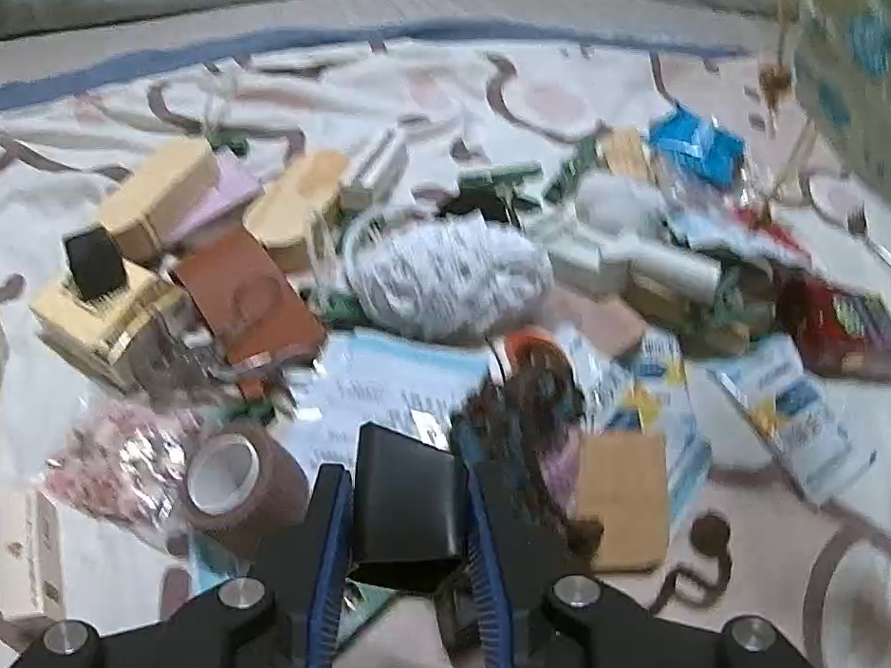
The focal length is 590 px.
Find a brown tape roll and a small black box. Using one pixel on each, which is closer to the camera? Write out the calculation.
Brown tape roll: pixel (243, 491), depth ≈ 18.0 cm
Small black box: pixel (409, 510), depth ≈ 10.6 cm
Compare the depths: 10.6 < 18.0
Closer: small black box
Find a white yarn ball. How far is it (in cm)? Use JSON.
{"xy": [447, 273], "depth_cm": 23.7}
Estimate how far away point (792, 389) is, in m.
0.259
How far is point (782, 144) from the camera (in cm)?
44.2
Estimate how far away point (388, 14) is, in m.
0.584
